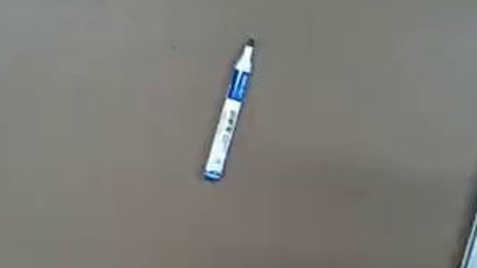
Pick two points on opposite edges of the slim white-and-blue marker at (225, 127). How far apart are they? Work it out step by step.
Physical size ≈ 13.7 cm
Edge pixels: (210, 181), (251, 40)
Size in the image = √((251 − 210)² + (181 − 40)²) = 147 px
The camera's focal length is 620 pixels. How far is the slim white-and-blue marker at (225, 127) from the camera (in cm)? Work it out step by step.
Depth = focal length × physical size ÷ size in the image = 620 × 13.7 ÷ 147 = 57.8 cm
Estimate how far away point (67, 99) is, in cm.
58.4
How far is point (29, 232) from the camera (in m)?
0.611
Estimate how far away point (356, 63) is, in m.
0.588
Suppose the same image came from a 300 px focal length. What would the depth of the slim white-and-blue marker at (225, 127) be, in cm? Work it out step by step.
Depth = focal length × physical size ÷ size in the image = 300 × 13.7 ÷ 147 = 28.0 cm
